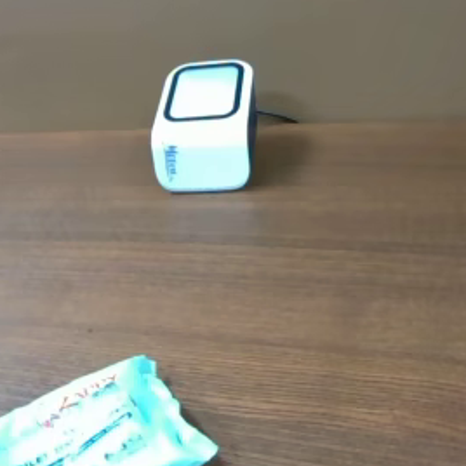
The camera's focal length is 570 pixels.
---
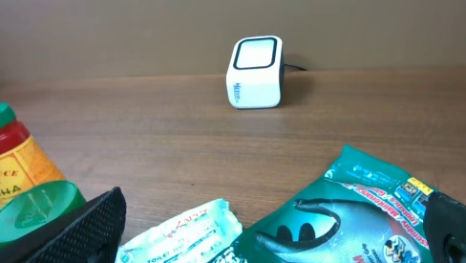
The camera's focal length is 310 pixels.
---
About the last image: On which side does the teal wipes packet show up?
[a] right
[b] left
[a] right

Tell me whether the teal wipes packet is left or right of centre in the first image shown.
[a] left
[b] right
[a] left

